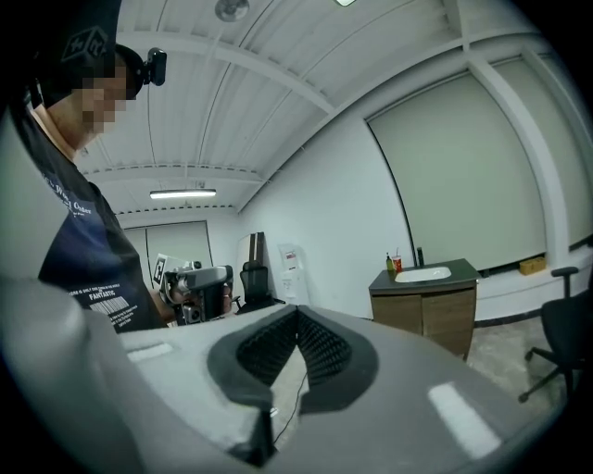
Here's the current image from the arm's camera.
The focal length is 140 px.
Question: Quick one: depth of the point at column 210, row 251? [meters] Tell me briefly.
Answer: 3.51m, roughly.

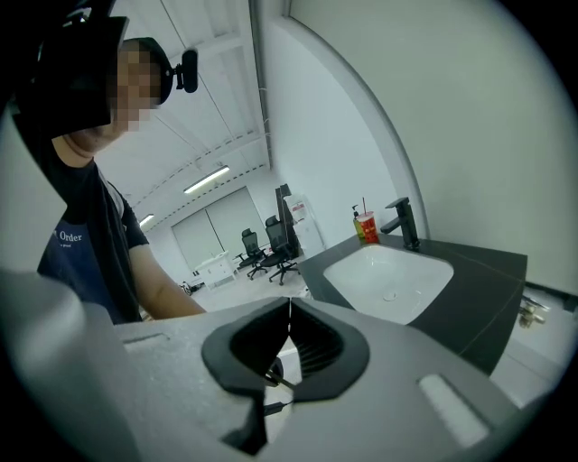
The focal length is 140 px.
Question: Quick one: depth of the point at column 202, row 199? [meters] Tell me briefly.
Answer: 3.64m, roughly.

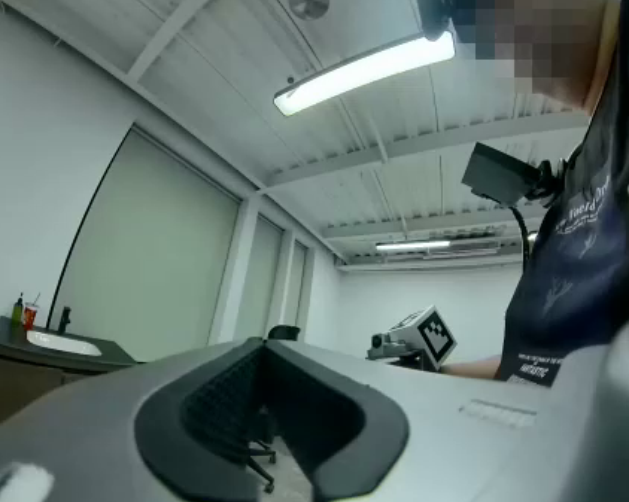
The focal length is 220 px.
Question: Quick one: depth of the point at column 166, row 355? [meters] Tell me briefly.
Answer: 1.65m, roughly.

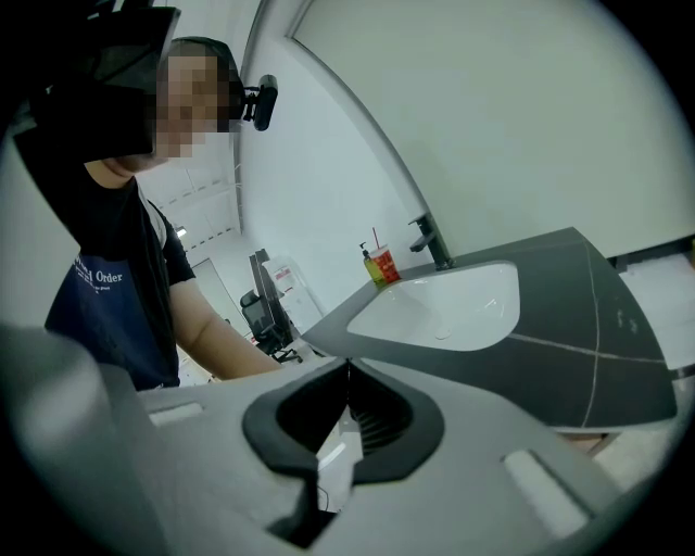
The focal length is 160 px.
Question: Quick one: depth of the point at column 401, row 153? [meters] Tell me briefly.
Answer: 0.59m, roughly.

